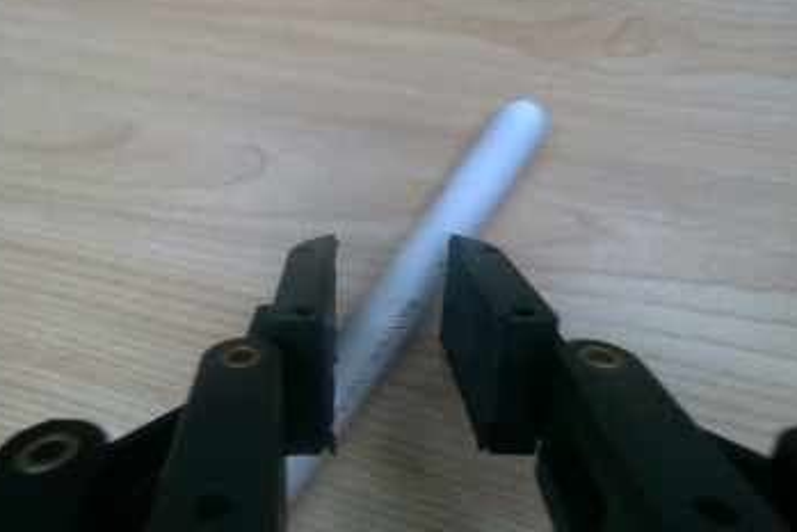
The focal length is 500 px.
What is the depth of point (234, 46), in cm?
14.8
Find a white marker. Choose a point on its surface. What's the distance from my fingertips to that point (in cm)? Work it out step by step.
Where the fingertips would meet: at (381, 286), depth ≈ 11.2 cm
White marker: at (377, 329), depth ≈ 10.9 cm
Ahead = object depth - fingertip depth = 10.9 - 11.2 = -0.3 cm
Right of the fingertips ≈ -0.1 cm
Down from the fingertips ≈ 0.9 cm
Straight-line distance = √(ahead² + right² + down²) = √((-0.3)² + (-0.1)² + 0.9²) = 1.0 cm
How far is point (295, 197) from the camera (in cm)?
13.0
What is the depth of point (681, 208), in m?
0.119
